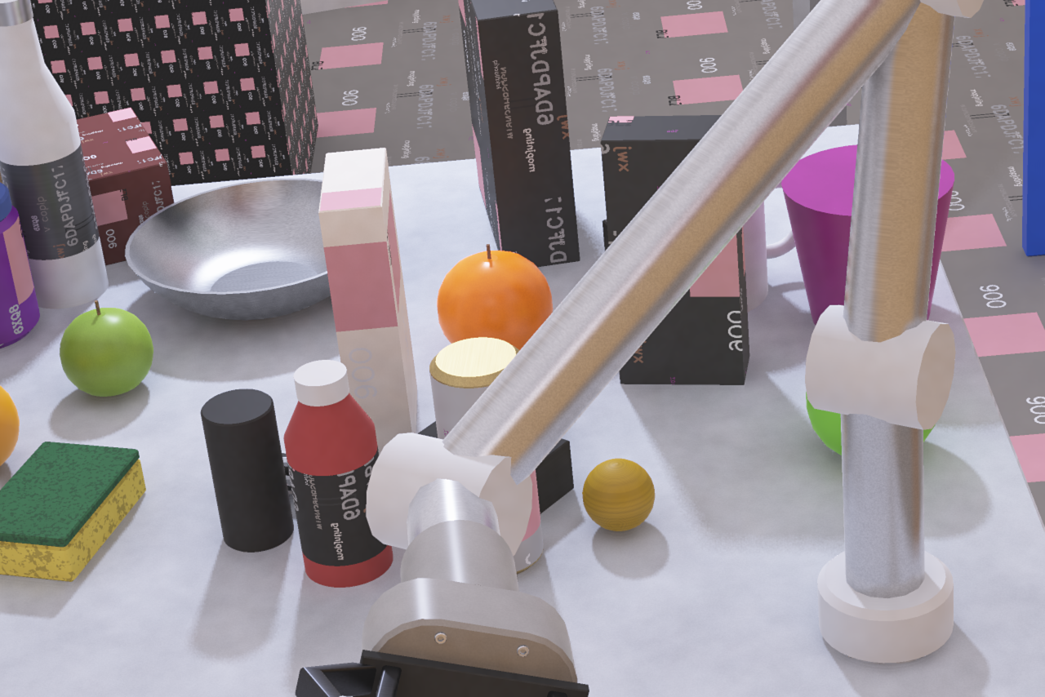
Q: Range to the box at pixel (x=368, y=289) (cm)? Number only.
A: 140
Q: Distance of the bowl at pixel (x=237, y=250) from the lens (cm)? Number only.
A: 173
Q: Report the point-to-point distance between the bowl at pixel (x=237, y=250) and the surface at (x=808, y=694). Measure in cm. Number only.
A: 68
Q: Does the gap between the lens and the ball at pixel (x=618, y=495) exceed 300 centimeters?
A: no
